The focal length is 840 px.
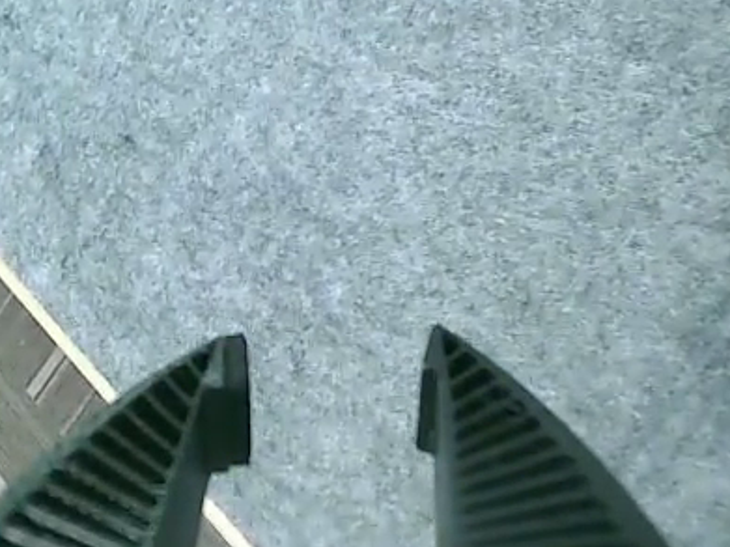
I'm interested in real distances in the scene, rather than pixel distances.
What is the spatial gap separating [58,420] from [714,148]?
1.160 meters

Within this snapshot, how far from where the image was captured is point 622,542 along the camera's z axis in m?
0.089

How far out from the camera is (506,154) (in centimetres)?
27.2

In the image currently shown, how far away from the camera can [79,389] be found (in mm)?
1231

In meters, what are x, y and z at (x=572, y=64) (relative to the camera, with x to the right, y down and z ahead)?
(0.065, -0.066, 0.268)

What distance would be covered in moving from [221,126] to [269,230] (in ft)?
0.165

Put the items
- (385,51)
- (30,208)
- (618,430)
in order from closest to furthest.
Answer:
(618,430)
(385,51)
(30,208)

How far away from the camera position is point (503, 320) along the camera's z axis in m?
0.263

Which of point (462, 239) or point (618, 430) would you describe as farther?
point (462, 239)

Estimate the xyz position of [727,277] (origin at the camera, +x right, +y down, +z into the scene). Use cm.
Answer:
(9.8, 0.1, 24.0)

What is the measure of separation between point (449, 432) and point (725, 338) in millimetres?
155

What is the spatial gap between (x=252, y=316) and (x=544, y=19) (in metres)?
0.141

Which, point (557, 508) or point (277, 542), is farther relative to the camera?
point (277, 542)

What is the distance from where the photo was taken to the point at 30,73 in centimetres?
37.3

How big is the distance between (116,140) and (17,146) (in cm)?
5.8

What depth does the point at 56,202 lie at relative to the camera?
35.0 centimetres

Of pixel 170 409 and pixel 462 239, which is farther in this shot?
pixel 462 239

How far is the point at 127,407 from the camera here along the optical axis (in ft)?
0.366

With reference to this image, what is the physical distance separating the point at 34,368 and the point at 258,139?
42.82 inches

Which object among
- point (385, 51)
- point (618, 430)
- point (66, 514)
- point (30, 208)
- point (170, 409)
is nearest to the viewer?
point (66, 514)

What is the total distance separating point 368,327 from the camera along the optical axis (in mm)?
281

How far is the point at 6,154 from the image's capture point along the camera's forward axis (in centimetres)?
36.9

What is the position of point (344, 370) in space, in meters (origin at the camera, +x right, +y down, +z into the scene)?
(-0.007, 0.032, 0.282)
